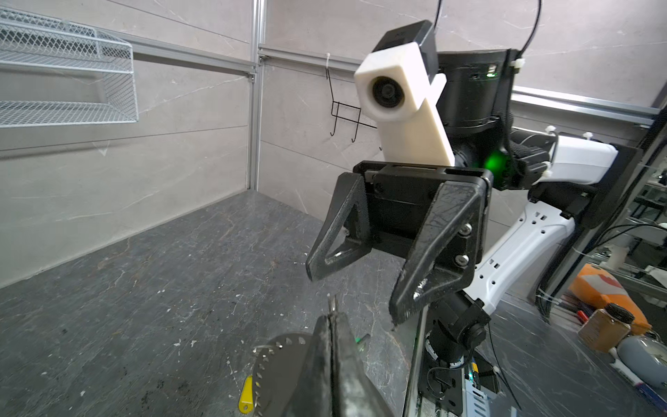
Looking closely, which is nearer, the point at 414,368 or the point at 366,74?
the point at 366,74

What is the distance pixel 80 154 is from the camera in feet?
1.606

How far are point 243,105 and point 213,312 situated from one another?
650 millimetres

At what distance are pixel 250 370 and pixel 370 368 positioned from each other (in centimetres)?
20.8

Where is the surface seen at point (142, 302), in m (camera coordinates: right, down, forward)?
(-0.369, 0.190, 0.451)

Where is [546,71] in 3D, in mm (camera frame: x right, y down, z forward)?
(474, -260, 516)

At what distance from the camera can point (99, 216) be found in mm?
548

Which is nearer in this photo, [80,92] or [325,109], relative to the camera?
[80,92]

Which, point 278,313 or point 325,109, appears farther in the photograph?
point 325,109

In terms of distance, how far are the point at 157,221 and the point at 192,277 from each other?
25.6cm

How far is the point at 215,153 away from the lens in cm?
79.0

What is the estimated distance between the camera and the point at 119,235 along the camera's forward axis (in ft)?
1.929

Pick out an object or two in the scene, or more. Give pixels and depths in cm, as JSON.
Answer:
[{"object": "yellow key", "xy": [247, 395], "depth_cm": 35.3}]

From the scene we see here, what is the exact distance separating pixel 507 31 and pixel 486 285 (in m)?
0.525

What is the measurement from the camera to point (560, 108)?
0.504 m

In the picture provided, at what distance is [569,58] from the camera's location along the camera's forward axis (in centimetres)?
49.6

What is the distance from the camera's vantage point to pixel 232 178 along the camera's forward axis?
2.915ft

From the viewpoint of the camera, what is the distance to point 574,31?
48.1 cm
